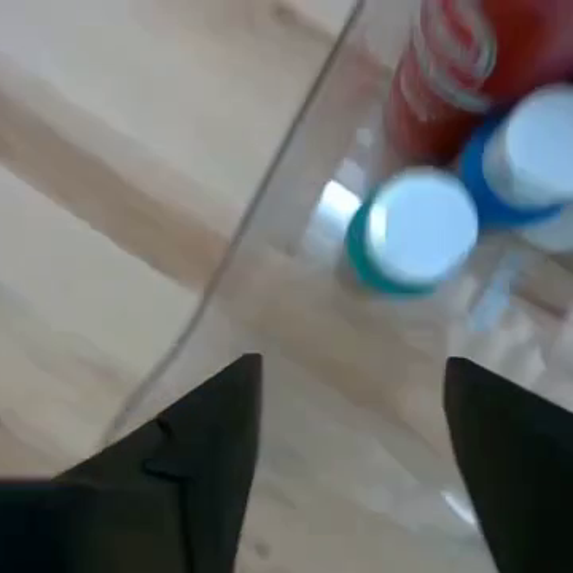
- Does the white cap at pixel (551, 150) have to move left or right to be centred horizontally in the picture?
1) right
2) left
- 2)
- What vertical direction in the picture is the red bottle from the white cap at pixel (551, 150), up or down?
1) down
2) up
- 2)
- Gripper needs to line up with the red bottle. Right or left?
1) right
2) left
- 1)
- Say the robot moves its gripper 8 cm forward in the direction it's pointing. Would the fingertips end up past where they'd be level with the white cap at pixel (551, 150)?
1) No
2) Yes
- 2)
